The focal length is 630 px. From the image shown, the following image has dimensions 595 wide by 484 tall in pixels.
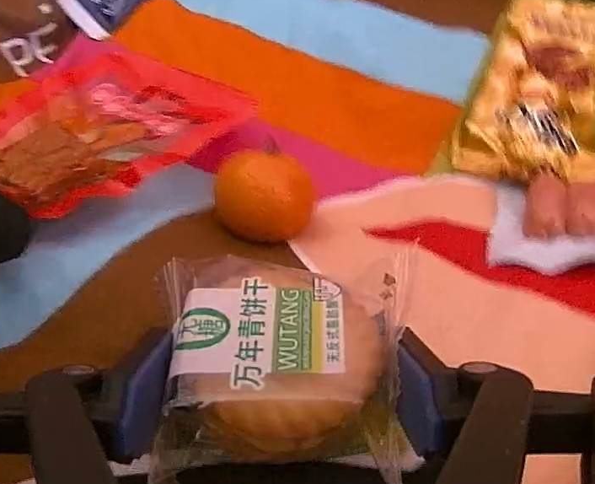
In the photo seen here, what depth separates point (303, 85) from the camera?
0.268 meters

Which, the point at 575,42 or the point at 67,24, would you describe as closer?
the point at 575,42

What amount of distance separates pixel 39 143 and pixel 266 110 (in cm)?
9.9

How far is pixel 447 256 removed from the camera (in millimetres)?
212

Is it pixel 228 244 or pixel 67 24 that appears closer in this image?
pixel 228 244

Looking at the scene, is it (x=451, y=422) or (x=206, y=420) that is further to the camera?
(x=206, y=420)

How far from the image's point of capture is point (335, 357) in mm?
123

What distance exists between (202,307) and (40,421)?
0.058 m

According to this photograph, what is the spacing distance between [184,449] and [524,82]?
0.689 ft

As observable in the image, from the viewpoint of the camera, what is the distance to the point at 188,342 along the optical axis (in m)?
0.126

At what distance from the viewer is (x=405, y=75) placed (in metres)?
0.266

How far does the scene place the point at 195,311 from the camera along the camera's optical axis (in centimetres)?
13.1

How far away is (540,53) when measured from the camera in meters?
0.258

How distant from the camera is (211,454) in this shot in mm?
122

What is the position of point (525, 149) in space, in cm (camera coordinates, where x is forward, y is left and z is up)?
(24.0, -9.3, 3.6)

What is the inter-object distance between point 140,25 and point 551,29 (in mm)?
199

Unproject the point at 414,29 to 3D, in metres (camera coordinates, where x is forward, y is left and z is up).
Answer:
(0.278, -0.055, 0.099)

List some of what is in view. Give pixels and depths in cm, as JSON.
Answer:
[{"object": "green label", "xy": [272, 357], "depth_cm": 12.3}]
